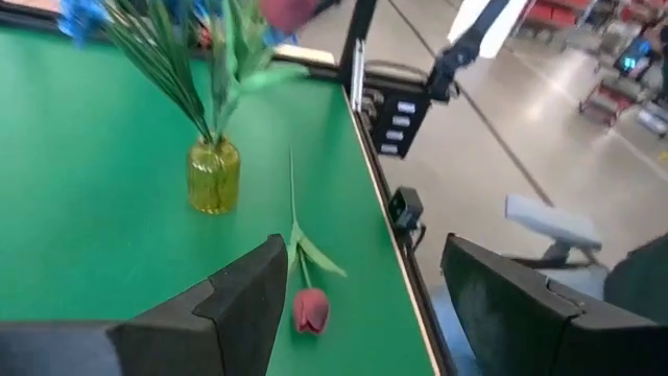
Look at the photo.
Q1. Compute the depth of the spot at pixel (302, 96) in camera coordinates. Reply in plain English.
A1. Measured from the camera, the spot at pixel (302, 96) is 70.4 cm away.

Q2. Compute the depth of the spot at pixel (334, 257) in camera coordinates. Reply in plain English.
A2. Measured from the camera, the spot at pixel (334, 257) is 42.4 cm away.

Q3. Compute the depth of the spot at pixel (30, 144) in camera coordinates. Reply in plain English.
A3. Measured from the camera, the spot at pixel (30, 144) is 42.9 cm away.

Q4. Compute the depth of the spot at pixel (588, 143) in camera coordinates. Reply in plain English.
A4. Measured from the camera, the spot at pixel (588, 143) is 343.6 cm away.

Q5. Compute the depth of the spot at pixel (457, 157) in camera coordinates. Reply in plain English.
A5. Measured from the camera, the spot at pixel (457, 157) is 258.1 cm away.

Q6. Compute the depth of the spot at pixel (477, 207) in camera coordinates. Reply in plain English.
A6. Measured from the camera, the spot at pixel (477, 207) is 218.9 cm away.

